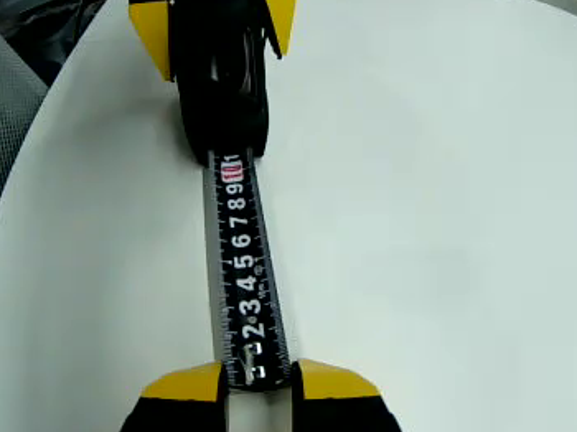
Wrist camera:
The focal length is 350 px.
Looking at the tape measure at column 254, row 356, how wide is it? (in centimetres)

2.5

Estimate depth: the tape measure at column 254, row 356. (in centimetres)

11.8

